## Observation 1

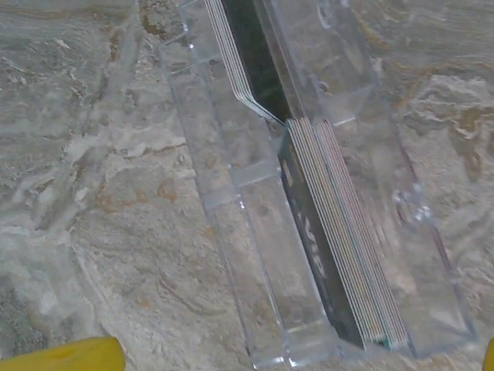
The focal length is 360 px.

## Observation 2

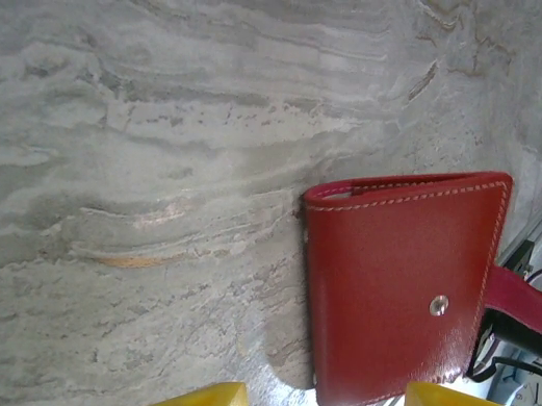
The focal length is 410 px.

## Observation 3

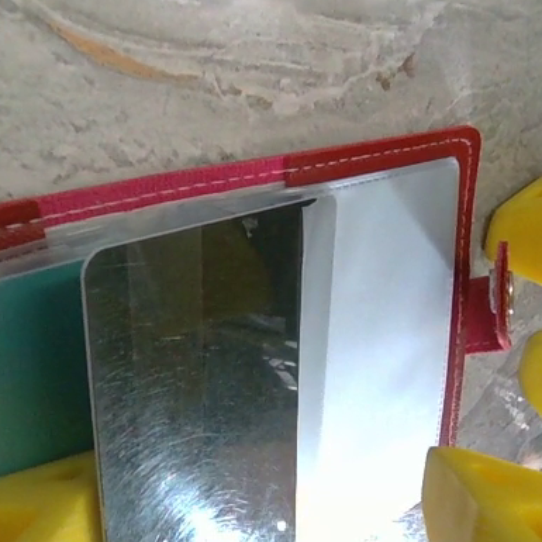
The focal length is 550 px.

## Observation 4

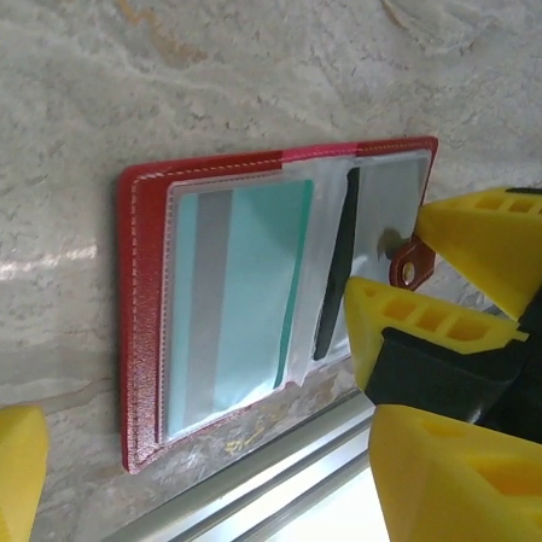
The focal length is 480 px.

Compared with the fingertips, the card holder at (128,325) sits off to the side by 0.02 metres to the left.
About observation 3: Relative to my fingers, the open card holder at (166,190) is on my left.
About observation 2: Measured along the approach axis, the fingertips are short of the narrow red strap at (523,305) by 0.08 metres.
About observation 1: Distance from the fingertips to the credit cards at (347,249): 0.04 metres.
